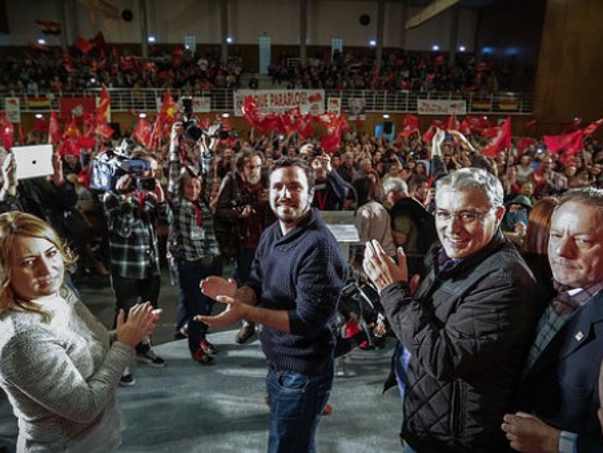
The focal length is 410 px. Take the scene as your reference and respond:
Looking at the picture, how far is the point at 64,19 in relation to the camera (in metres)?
21.4

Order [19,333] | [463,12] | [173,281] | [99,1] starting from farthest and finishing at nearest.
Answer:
[463,12]
[99,1]
[173,281]
[19,333]

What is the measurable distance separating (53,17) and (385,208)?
25.2 m

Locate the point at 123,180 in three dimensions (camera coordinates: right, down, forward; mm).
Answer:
(-1404, -361, 3172)

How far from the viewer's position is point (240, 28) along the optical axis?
76.1 feet

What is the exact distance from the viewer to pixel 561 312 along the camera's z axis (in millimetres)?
1426

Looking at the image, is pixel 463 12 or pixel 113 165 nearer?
pixel 113 165

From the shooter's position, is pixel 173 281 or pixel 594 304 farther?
pixel 173 281

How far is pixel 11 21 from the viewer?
71.8 ft

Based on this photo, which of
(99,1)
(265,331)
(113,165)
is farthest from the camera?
(99,1)

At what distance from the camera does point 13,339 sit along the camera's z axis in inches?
50.0

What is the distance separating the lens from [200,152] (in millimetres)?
5235

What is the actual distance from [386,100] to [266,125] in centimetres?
1251

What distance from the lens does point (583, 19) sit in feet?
59.4

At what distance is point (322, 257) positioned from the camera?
1.82 metres

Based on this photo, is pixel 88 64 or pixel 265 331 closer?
pixel 265 331

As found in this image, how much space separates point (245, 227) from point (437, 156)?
2.18 metres

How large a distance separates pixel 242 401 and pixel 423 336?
2.23 meters

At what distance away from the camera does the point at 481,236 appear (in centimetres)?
153

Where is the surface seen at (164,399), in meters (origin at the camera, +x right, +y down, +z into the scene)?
(-1.11, 1.39, 3.26)

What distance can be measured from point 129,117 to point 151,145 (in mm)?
12448

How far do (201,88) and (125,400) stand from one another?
729 inches

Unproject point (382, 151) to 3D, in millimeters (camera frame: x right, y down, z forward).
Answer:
(2165, -2013, 11051)
